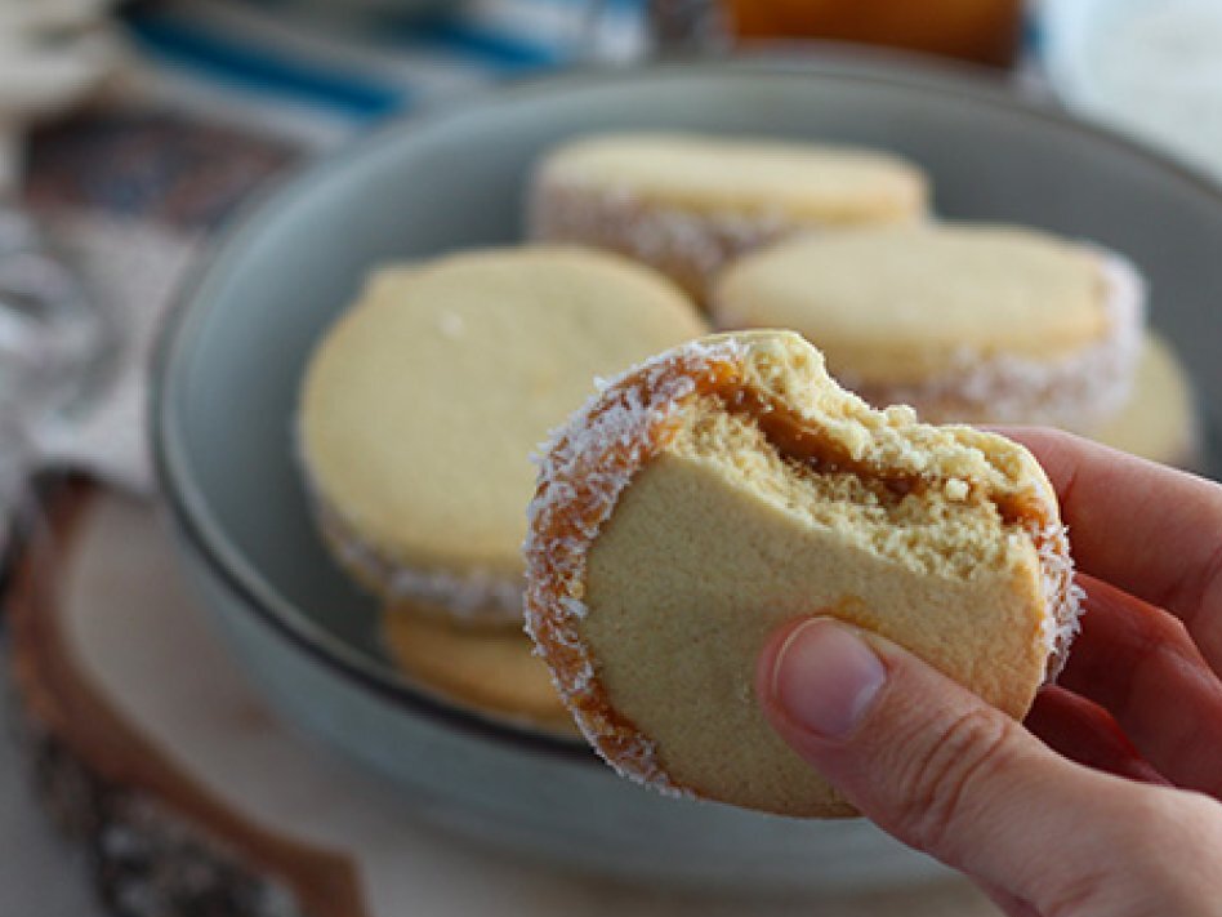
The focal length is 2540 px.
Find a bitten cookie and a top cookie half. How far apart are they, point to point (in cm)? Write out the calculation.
Bitten cookie: at (767, 550), depth ≈ 30.1 cm
Top cookie half: at (463, 410), depth ≈ 40.1 cm
Gap in the image plane ≈ 5.1 cm
Depth gap = 40.1 - 30.1 = 10.0 cm
Distance = sqrt(gap in the image plane^2 + depth gap^2) = sqrt(5.1^2 + 10.0^2) = 11.2 cm
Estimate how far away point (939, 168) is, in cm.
48.5
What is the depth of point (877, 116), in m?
0.486
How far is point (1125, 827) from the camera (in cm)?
28.2
